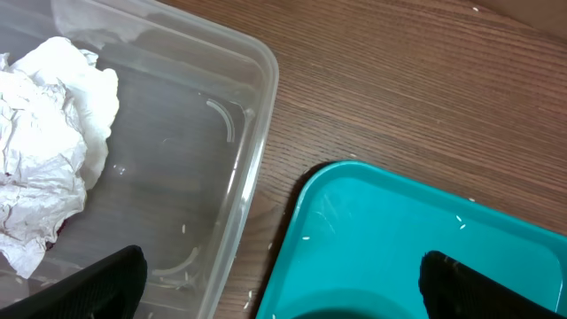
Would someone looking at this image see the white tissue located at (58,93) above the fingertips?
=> yes
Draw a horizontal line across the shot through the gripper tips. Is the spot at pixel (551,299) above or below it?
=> below
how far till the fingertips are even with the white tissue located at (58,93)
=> about 113 mm
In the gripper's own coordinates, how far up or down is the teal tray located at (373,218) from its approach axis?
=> down 90 mm
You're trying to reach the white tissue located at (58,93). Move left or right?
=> left
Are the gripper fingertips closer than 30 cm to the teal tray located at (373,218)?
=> yes
